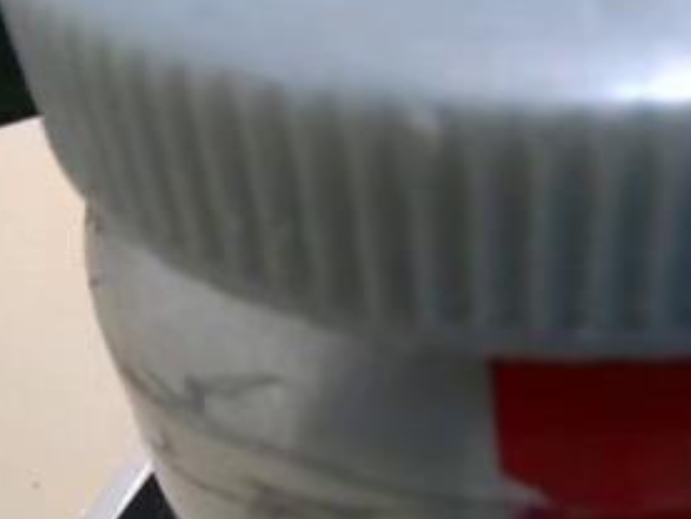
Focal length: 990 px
the point at (480, 116) depth estimate: 4.2 centimeters
viewer distance to the point at (243, 497): 6.1 centimeters
estimated depth of the point at (283, 238): 5.0 centimeters
camera depth of the point at (642, 203): 4.3 centimeters
the point at (480, 313) camera range: 4.9 centimeters
dist the point at (500, 457) to the point at (480, 313): 0.9 centimeters
the point at (255, 205) z-depth: 4.9 centimeters
lens-to-point at (500, 457) distance: 5.2 centimeters
